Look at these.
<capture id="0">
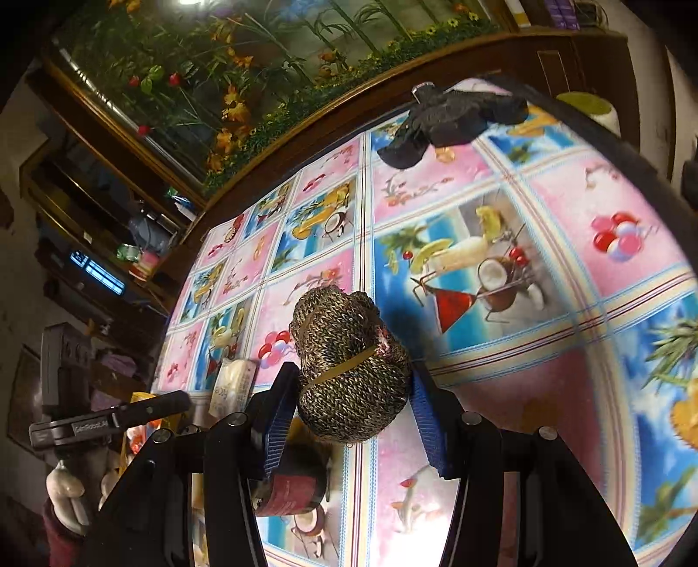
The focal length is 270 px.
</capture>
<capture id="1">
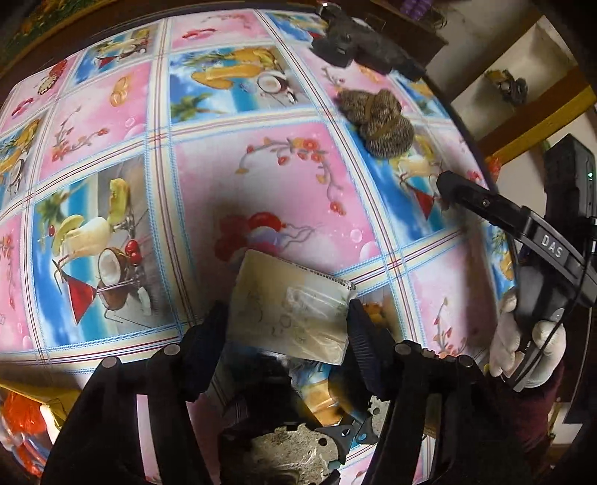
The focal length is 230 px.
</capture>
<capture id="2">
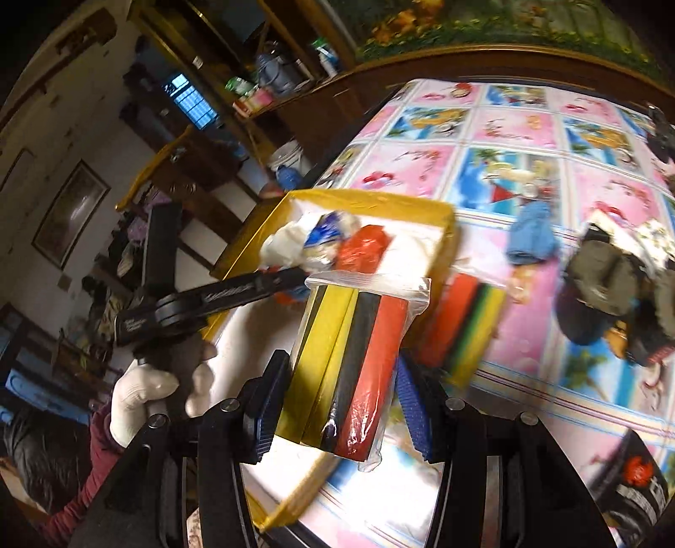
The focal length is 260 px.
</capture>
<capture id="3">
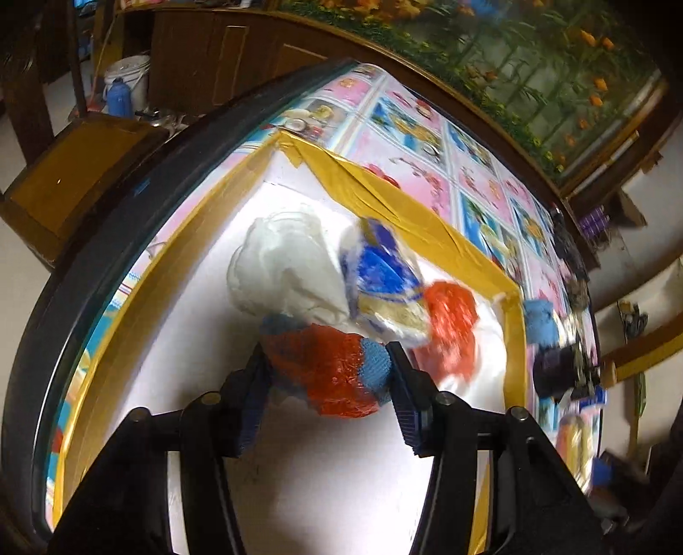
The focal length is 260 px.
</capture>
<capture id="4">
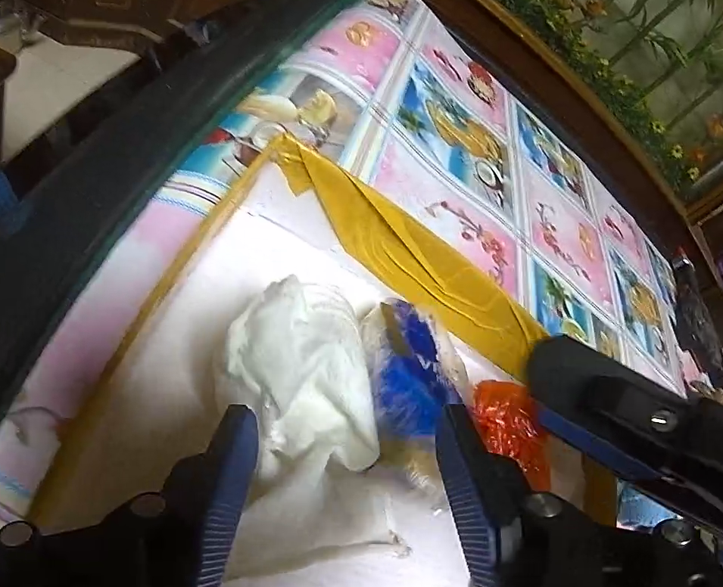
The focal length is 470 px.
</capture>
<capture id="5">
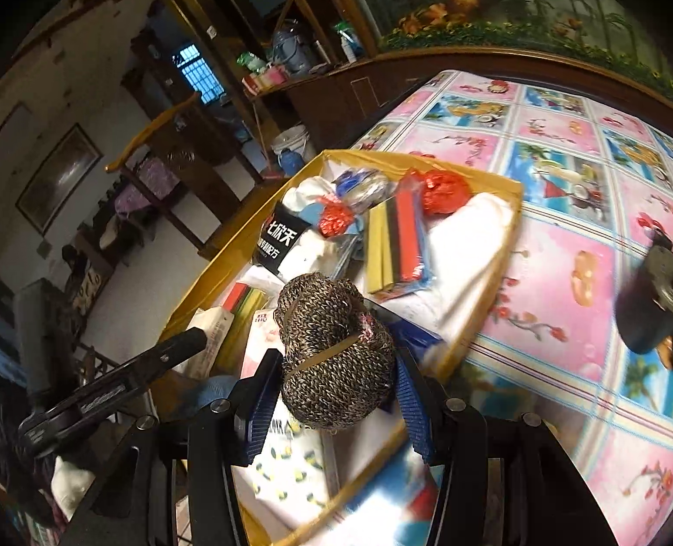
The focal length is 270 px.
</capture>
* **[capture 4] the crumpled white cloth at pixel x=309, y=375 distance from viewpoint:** 0.132 m
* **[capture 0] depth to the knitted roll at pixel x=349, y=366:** 0.099 m
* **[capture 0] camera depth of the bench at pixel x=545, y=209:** 0.155 m
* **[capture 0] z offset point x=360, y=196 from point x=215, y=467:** 0.254 m
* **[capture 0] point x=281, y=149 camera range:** 1.037 m
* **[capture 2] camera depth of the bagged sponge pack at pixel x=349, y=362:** 0.114 m
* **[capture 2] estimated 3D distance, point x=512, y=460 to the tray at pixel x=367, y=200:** 0.249 m
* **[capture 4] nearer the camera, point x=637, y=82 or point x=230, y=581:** point x=230, y=581
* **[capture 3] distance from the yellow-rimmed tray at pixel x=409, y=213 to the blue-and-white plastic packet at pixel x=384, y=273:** 0.058 m
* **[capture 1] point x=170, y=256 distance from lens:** 0.129 m
